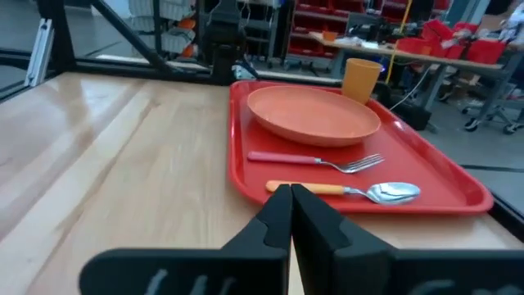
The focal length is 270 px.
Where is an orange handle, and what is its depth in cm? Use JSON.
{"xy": [332, 188], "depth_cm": 32.7}
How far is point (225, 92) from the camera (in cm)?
61.9
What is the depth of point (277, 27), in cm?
387.7
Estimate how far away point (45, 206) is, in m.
0.261
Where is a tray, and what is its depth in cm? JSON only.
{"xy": [453, 195], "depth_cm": 36.7}
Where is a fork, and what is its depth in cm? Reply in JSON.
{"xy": [348, 168], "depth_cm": 38.8}
